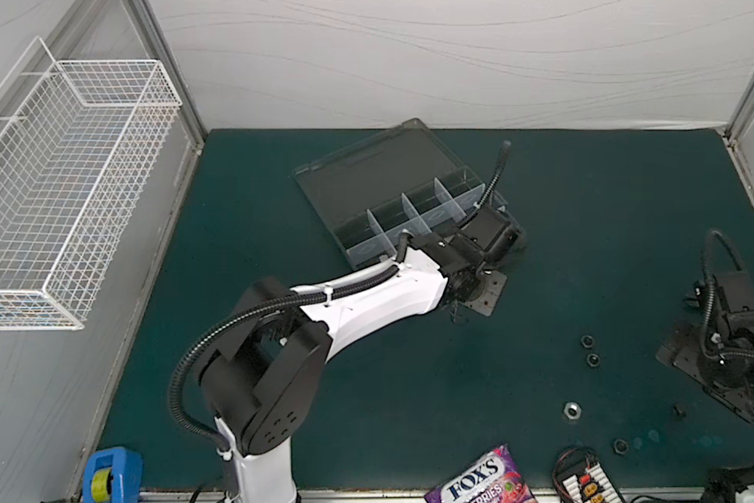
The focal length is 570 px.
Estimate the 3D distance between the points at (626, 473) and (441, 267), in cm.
45.2
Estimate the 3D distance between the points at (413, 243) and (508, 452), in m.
0.376
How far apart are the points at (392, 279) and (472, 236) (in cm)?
16.5
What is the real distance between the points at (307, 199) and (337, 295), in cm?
62.6
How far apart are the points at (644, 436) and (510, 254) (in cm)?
37.1
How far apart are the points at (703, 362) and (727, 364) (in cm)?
11.8
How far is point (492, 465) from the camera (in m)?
0.788
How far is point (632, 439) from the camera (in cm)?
83.4
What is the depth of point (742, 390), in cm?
72.5
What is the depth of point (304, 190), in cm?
112.5
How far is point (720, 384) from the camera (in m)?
0.695
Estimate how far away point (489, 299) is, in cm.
81.5
